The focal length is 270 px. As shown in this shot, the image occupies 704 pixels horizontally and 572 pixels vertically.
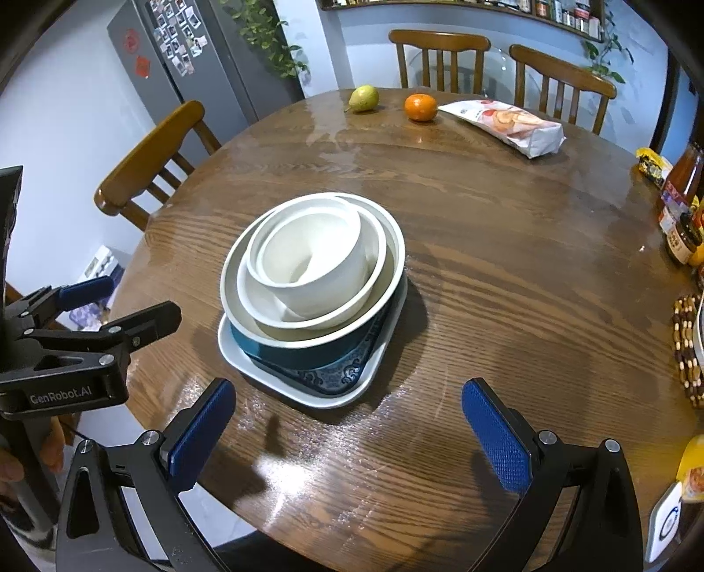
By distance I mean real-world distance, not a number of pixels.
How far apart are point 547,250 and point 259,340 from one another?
0.975 feet

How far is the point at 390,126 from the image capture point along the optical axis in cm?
41.5

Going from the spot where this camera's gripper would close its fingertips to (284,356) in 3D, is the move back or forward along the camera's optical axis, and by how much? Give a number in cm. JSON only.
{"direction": "forward", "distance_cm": 5.1}

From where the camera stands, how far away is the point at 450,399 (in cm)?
19.3

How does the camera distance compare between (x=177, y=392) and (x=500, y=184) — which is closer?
(x=177, y=392)

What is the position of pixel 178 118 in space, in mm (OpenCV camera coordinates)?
(-460, -491, 495)

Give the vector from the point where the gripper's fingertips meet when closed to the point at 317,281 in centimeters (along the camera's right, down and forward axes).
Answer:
(-2.0, -4.8, 2.8)

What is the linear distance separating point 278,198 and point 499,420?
0.369 metres

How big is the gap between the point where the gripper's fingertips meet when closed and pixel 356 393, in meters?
0.061

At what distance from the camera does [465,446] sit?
0.172 metres

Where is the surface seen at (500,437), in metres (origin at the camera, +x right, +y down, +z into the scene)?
(0.050, 0.045, 0.072)

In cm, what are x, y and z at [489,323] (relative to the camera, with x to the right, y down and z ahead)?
(12.3, 2.0, 21.6)

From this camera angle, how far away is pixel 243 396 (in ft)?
0.735

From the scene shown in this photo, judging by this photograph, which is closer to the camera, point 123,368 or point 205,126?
point 123,368

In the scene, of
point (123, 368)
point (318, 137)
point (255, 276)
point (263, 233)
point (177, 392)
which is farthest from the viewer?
point (318, 137)

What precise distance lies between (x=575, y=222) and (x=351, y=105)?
0.464 m

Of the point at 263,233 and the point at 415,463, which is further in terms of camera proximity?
the point at 263,233

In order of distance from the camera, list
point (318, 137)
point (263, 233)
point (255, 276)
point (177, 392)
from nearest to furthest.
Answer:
point (255, 276) → point (263, 233) → point (177, 392) → point (318, 137)

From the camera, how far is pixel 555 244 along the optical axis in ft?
0.785

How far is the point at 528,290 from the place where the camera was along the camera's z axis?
0.727 feet

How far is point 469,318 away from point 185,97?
1.659 metres

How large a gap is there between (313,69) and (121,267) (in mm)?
1641

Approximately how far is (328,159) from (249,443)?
1.307ft

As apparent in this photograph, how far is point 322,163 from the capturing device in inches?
15.07

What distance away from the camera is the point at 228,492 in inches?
7.07

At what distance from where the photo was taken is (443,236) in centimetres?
27.0

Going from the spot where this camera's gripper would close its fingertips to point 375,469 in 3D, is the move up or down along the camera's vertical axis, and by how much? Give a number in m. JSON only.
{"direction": "down", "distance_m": 0.091}
